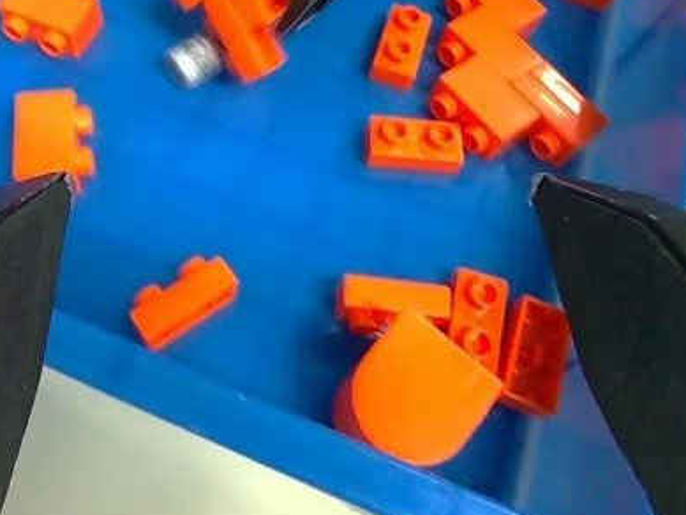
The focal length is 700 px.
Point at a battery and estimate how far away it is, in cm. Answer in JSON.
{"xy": [191, 60], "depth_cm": 22.5}
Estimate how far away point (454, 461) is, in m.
0.178
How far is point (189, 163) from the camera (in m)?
0.220
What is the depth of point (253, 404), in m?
0.132
